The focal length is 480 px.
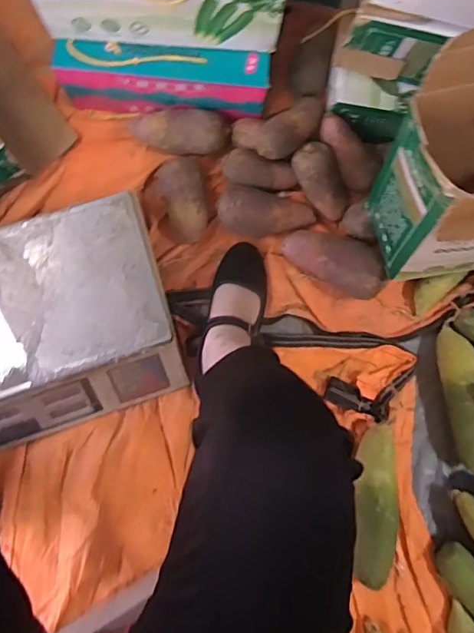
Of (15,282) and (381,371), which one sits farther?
(381,371)

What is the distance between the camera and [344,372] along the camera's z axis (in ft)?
2.679

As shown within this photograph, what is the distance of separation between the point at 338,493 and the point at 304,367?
1.344 feet

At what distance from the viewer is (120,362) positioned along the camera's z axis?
2.325 ft

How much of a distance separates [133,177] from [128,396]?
35.6 cm

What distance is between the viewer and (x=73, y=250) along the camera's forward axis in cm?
70.0

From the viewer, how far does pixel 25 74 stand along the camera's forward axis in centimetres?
84.1

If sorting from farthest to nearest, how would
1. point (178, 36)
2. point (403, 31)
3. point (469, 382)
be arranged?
1. point (469, 382)
2. point (178, 36)
3. point (403, 31)

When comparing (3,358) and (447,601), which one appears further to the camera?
(447,601)

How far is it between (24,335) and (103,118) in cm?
39.5

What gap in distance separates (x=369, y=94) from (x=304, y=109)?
0.106 meters

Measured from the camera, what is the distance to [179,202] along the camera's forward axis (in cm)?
73.6

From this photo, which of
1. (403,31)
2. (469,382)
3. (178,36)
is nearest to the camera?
(403,31)

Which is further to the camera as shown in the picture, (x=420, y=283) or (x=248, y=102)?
(x=420, y=283)

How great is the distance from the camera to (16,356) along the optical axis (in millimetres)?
693

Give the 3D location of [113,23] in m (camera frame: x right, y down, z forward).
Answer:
(-0.185, -0.434, 0.626)

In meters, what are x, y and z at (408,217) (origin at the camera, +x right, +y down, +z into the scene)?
(0.214, -0.129, 0.590)

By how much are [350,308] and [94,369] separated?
1.327 feet

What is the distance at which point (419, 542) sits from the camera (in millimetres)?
805

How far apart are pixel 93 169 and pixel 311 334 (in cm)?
46.5

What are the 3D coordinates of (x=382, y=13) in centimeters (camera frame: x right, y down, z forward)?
(18.7, -38.6, 53.9)

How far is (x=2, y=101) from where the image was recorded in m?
0.808

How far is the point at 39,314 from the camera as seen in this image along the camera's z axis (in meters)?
0.696
